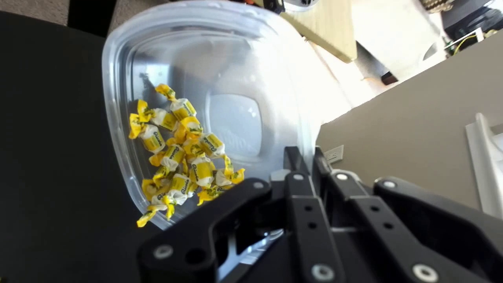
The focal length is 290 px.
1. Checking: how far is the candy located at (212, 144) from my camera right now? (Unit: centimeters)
~21 centimeters
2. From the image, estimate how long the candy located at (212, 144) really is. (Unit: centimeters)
~2 centimeters
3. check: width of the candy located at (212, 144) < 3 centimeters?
yes
